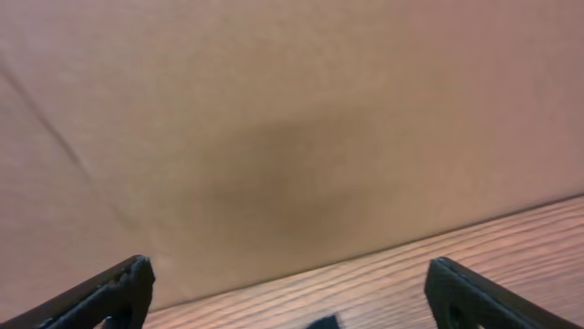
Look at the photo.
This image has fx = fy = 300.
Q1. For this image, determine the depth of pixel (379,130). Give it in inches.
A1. 9.1

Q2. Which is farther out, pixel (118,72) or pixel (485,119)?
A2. pixel (485,119)

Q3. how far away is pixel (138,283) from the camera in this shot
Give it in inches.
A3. 3.4

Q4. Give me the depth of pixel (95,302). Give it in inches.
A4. 2.7

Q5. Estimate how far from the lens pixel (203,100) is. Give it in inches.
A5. 7.3

